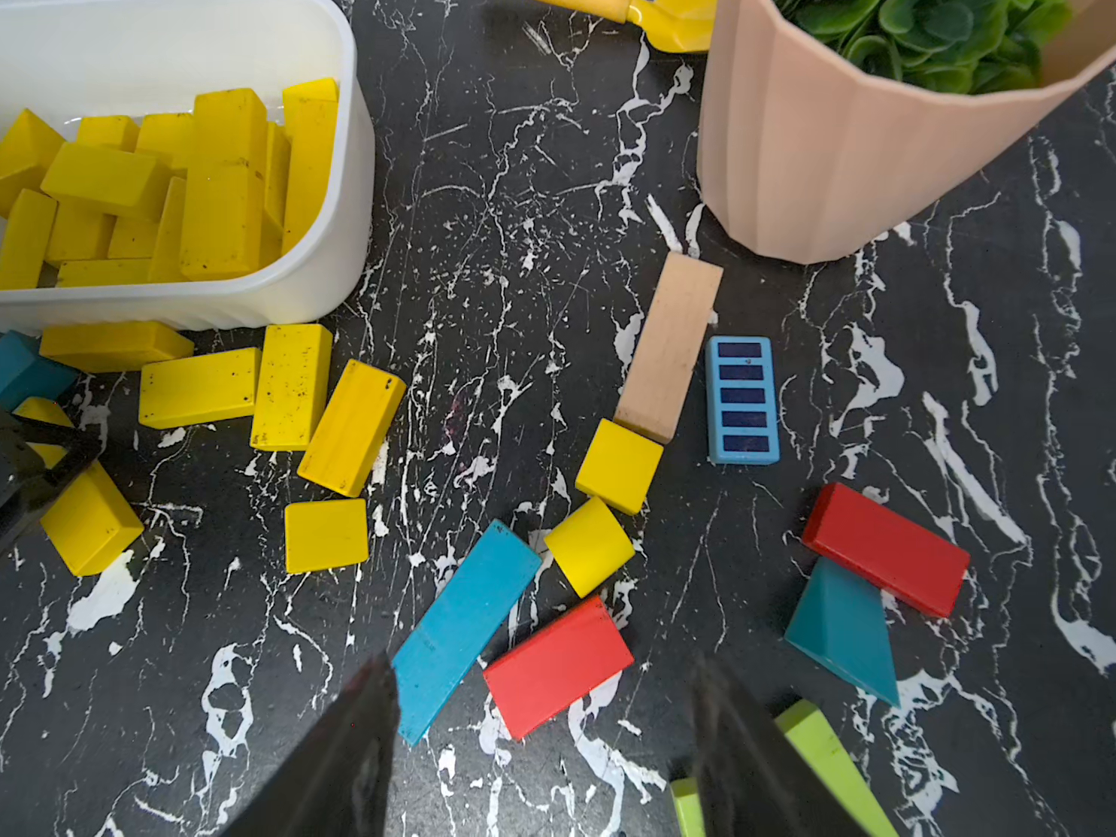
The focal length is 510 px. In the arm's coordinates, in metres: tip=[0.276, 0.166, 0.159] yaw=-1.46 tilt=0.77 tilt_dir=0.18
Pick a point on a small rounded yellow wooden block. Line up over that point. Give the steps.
Small rounded yellow wooden block: pixel (589, 544)
Spot straight below the gripper: (566, 612)
Gap right in the image: about 0.011 m
Gap up in the image: about 0.026 m
Image right, in the arm's axes = (cos(yaw), sin(yaw)) = (cos(-1.46), sin(-1.46)) = (0.111, -0.994)
Image up, in the arm's axes = (-sin(yaw), cos(yaw)) = (0.994, 0.111)
Move = gap right * image right + gap up * image up = 0.011 * (0.111, -0.994) + 0.026 * (0.994, 0.111) = (0.027, -0.008) m
Goal = tip + move = (0.276, 0.166) + (0.027, -0.008) = (0.303, 0.158) m
Distance to move = sqrt(0.027^2 + (-0.008)^2) = 0.028 m
Lined up before moving (within 0.02 m)? 0.028 >= 0.02, so no
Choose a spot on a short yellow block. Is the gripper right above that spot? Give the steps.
Short yellow block: pixel (368, 393)
Spot straight below the gripper: (566, 612)
Gap right in the image: about -0.098 m
Gap up in the image: about 0.093 m
Image right, in the arm's axes = (cos(yaw), sin(yaw)) = (cos(-1.46), sin(-1.46)) = (0.111, -0.994)
Image up, in the arm's axes = (-sin(yaw), cos(yaw)) = (0.994, 0.111)
Move = gap right * image right + gap up * image up = -0.098 * (0.111, -0.994) + 0.093 * (0.994, 0.111) = (0.082, 0.108) m
Goal = tip + move = (0.276, 0.166) + (0.082, 0.108) = (0.358, 0.274) m
Distance to move = sqrt(0.082^2 + 0.108^2) = 0.136 m
Lined up (within 0.02 m)? 0.136 >= 0.02, so no
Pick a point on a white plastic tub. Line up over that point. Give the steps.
White plastic tub: pixel (103, 52)
Spot straight below the gripper: (566, 612)
Gap right in the image: about -0.260 m
Gap up in the image: about 0.273 m
Image right, in the arm's axes = (cos(yaw), sin(yaw)) = (cos(-1.46), sin(-1.46)) = (0.111, -0.994)
Image up, in the arm's axes = (-sin(yaw), cos(yaw)) = (0.994, 0.111)
Move = gap right * image right + gap up * image up = -0.260 * (0.111, -0.994) + 0.273 * (0.994, 0.111) = (0.243, 0.289) m
Goal = tip + move = (0.276, 0.166) + (0.243, 0.289) = (0.519, 0.455) m
Distance to move = sqrt(0.243^2 + 0.289^2) = 0.378 m
Lined up before moving (within 0.02 m)? 0.378 >= 0.02, so no
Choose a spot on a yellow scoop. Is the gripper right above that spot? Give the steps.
Yellow scoop: pixel (674, 17)
Spot straight below the gripper: (566, 612)
Gap right in the image: about 0.067 m
Gap up in the image: about 0.316 m
Image right, in the arm's axes = (cos(yaw), sin(yaw)) = (cos(-1.46), sin(-1.46)) = (0.111, -0.994)
Image up, in the arm's axes = (-sin(yaw), cos(yaw)) = (0.994, 0.111)
Move = gap right * image right + gap up * image up = 0.067 * (0.111, -0.994) + 0.316 * (0.994, 0.111) = (0.322, -0.032) m
Goal = tip + move = (0.276, 0.166) + (0.322, -0.032) = (0.598, 0.134) m
Distance to move = sqrt(0.322^2 + (-0.032)^2) = 0.324 m
Lined up (within 0.02 m)? 0.324 >= 0.02, so no
